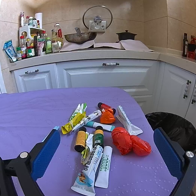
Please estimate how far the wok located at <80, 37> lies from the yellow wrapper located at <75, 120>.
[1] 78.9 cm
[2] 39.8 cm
[1] 78.9 cm
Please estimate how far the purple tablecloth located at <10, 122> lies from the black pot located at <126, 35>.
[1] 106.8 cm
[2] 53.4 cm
[1] 106.8 cm
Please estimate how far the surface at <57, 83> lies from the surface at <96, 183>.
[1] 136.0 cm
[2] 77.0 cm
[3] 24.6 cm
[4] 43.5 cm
[2] 77.0 cm
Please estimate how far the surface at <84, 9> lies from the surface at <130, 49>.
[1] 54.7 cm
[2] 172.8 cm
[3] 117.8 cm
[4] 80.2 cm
[4] 80.2 cm
